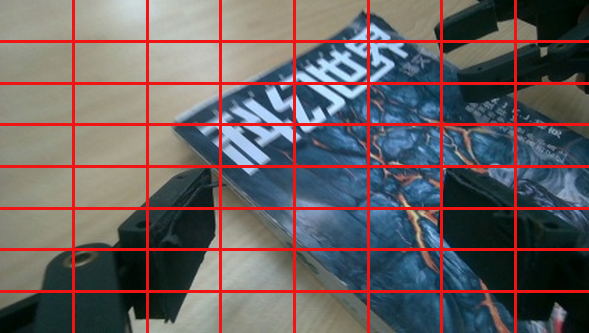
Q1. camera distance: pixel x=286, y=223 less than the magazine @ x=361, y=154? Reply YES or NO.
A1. YES.

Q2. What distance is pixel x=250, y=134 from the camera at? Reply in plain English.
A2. From the viewpoint of this photo, pixel x=250, y=134 is 16.1 centimeters away.

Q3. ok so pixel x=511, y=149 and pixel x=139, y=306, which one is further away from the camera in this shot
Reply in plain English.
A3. Between pixel x=139, y=306 and pixel x=511, y=149, the one that lies farther from the camera is pixel x=511, y=149.

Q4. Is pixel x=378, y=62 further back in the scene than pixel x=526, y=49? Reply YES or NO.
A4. YES.

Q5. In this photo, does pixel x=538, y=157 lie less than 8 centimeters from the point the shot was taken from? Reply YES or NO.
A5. NO.

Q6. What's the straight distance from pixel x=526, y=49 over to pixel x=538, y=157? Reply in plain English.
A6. The real-world distance between pixel x=526, y=49 and pixel x=538, y=157 is approximately 6.1 centimeters.

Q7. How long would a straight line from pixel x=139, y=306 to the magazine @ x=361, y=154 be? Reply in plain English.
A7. Between pixel x=139, y=306 and the magazine @ x=361, y=154, the distance is 12.6 centimeters.

